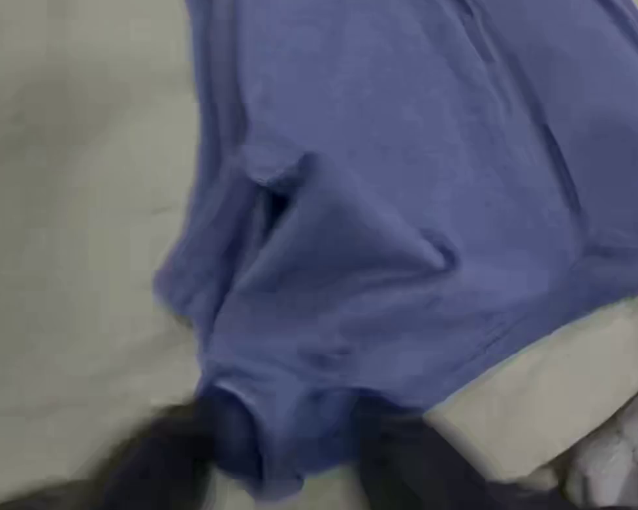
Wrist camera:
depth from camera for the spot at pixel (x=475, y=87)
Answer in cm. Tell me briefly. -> Close to 17.8 cm.
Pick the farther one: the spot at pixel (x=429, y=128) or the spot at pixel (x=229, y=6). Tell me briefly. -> The spot at pixel (x=429, y=128) is farther.
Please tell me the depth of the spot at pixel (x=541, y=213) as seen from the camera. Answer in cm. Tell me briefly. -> 19.0 cm, roughly.
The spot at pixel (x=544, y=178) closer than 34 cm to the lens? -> yes
